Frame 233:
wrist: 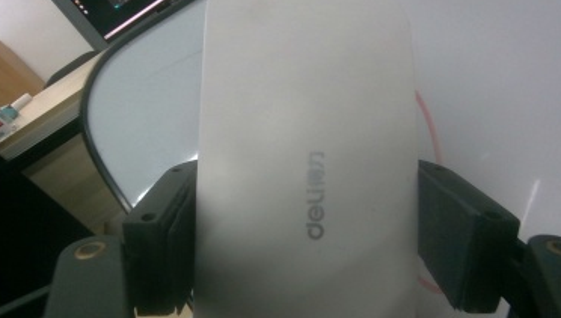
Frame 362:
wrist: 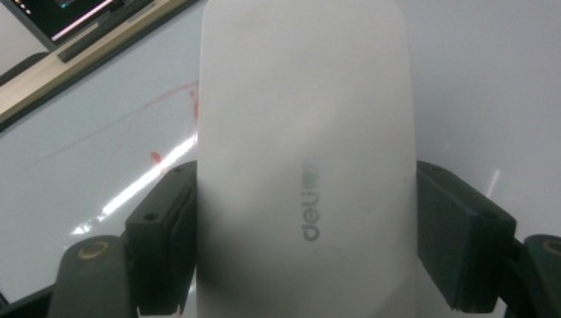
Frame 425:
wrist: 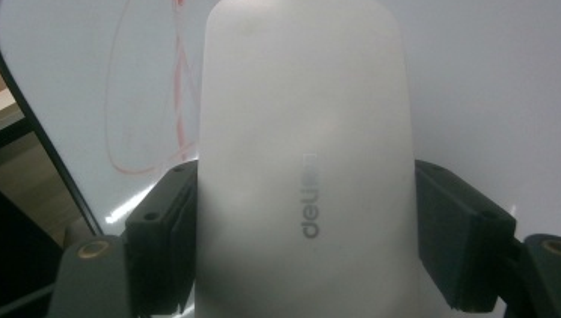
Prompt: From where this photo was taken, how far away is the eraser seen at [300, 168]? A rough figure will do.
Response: 88 millimeters

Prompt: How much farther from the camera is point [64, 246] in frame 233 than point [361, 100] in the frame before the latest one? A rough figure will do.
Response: 953 millimeters

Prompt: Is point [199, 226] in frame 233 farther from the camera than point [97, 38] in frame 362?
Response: no

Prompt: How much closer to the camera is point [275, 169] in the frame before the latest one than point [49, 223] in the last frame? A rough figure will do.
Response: 1241 millimeters

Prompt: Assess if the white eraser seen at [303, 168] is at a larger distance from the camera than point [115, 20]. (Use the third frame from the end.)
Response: no

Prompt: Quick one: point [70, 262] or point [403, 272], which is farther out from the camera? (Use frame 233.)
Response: point [403, 272]

